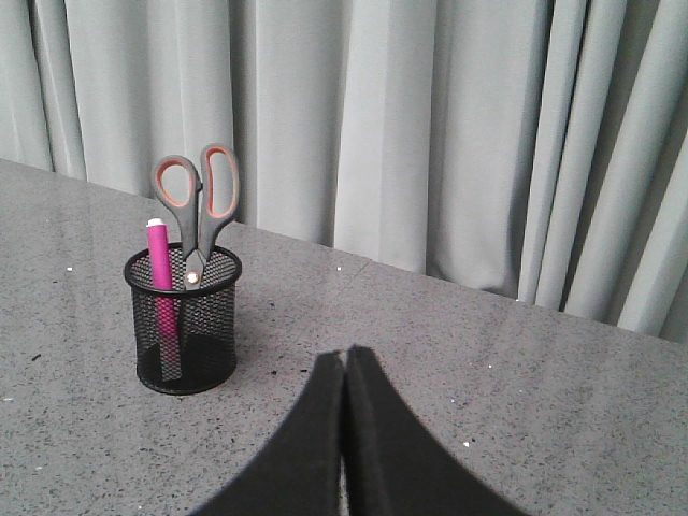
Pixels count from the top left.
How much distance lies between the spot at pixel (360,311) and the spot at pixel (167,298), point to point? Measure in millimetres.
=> It's about 234 mm.
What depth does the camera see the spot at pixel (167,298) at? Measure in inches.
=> Maybe 15.3 in.
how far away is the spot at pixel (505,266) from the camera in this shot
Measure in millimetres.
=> Estimated at 661 mm.
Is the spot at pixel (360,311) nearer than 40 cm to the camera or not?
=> No.
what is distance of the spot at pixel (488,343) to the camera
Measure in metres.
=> Close to 0.536 m.
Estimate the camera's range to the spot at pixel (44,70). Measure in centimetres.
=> Its depth is about 78.1 cm.
